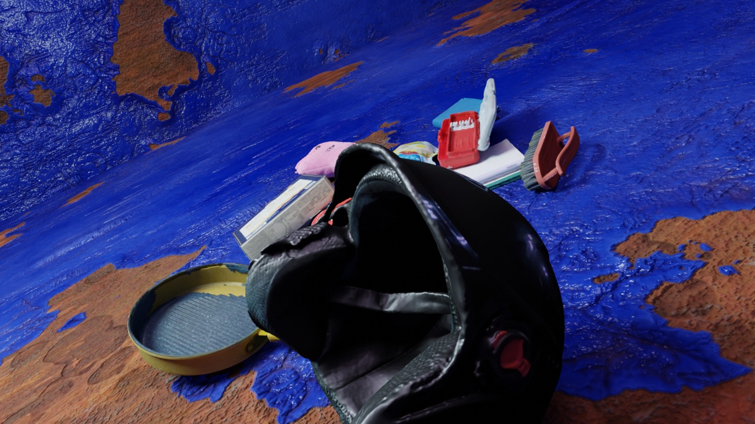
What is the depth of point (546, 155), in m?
0.785
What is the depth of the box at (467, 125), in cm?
101.1
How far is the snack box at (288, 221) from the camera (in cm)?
95.3
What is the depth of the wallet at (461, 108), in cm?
118.1
